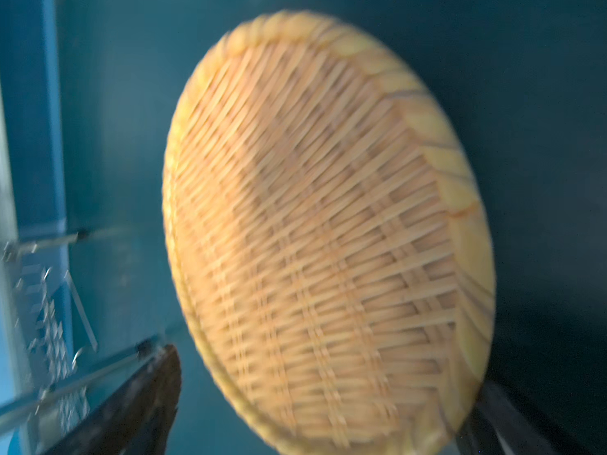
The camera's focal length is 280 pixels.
Which way is the orange woven-look plate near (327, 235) from the fingertips, left or right, and how far (inches)? right: 0.3
The orange woven-look plate — how far ahead of the fingertips along the approach axis (inches)? Just the number. 1.1
To line the tool tip up with the orange woven-look plate, do you move up or down in the image? up
